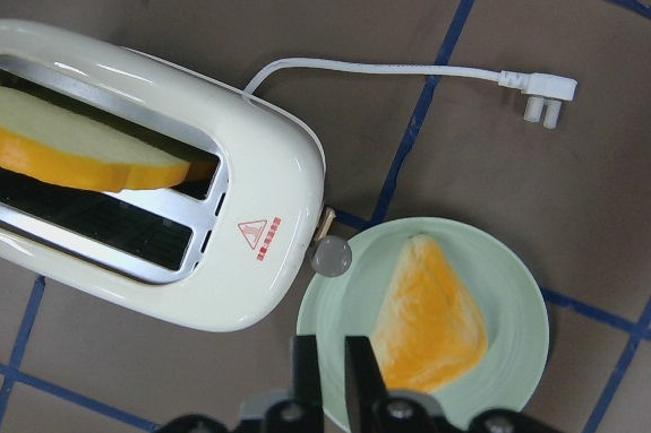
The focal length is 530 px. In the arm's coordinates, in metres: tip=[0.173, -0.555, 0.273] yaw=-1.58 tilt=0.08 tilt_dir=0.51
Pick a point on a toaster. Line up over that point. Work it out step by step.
Toaster: pixel (204, 254)
Spot straight below the gripper: (322, 268)
Offset right in the picture ≈ -0.062 m
Offset up in the picture ≈ 0.013 m
Picture right, in the arm's axes = (cos(yaw), sin(yaw)) = (cos(-1.58), sin(-1.58)) = (-0.009, -1.000)
Picture up, in the arm's axes = (-sin(yaw), cos(yaw)) = (1.000, -0.009)
Move = offset right · picture right + offset up · picture up = -0.062 · (-0.009, -1.000) + 0.013 · (1.000, -0.009) = (0.014, 0.062) m
Goal = tip + move = (0.173, -0.555) + (0.014, 0.062) = (0.187, -0.493) m
Distance to move = √(0.014² + 0.062²) = 0.064 m
Already lined up (within 0.02 m)? 0.064 ≥ 0.02, so no
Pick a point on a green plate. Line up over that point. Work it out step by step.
Green plate: pixel (340, 305)
Spot straight below the gripper: (322, 268)
Offset right in the picture ≈ 0.017 m
Offset up in the picture ≈ -0.060 m
Picture right, in the arm's axes = (cos(yaw), sin(yaw)) = (cos(-1.58), sin(-1.58)) = (-0.009, -1.000)
Picture up, in the arm's axes = (-sin(yaw), cos(yaw)) = (1.000, -0.009)
Move = offset right · picture right + offset up · picture up = 0.017 · (-0.009, -1.000) + (-0.060) · (1.000, -0.009) = (-0.060, -0.016) m
Goal = tip + move = (0.173, -0.555) + (-0.060, -0.016) = (0.113, -0.571) m
Distance to move = √((-0.060)² + (-0.016)²) = 0.062 m
Already lined up (within 0.02 m)? 0.062 ≥ 0.02, so no
